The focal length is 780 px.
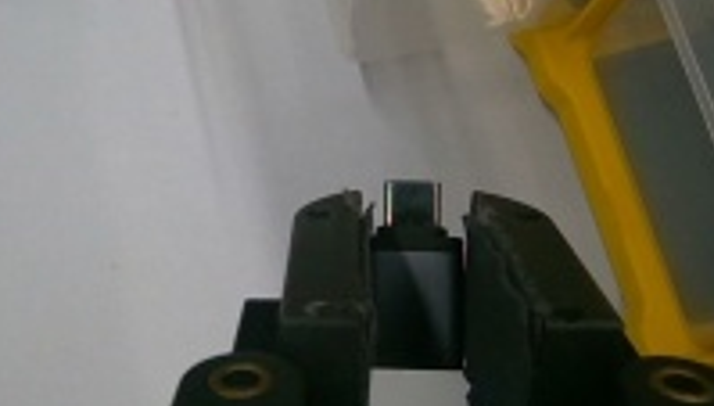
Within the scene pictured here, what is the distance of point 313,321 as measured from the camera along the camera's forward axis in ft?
0.24

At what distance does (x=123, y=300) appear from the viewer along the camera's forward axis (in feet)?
0.87

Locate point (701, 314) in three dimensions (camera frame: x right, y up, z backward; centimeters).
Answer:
(11.1, -3.6, -25.6)

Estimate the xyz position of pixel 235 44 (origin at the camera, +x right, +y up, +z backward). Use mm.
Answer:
(-47, 60, -296)

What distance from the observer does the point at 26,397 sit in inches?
10.00

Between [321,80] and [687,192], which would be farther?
[321,80]

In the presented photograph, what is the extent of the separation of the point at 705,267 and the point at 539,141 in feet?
0.26

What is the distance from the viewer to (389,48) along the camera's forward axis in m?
0.27

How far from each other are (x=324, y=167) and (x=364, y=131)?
0.069 feet

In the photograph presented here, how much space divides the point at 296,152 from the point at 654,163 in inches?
4.91

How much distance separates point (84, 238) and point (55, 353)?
0.131 ft

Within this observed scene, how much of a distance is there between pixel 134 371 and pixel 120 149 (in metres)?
0.08

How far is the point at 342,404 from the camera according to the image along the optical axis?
0.246ft

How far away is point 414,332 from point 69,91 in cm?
22.5

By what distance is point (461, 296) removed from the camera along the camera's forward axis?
0.314 ft

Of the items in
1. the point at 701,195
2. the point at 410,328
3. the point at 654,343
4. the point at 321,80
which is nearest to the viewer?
the point at 410,328

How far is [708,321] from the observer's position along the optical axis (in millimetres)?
254

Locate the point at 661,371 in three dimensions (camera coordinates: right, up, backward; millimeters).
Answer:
(27, -15, -71)

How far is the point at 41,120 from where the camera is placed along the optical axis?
27.8 cm

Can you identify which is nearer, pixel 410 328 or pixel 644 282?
pixel 410 328

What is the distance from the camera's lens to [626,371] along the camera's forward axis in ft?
0.23

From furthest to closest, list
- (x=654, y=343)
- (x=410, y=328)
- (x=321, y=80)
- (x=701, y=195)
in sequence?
(x=321, y=80) > (x=654, y=343) > (x=701, y=195) > (x=410, y=328)
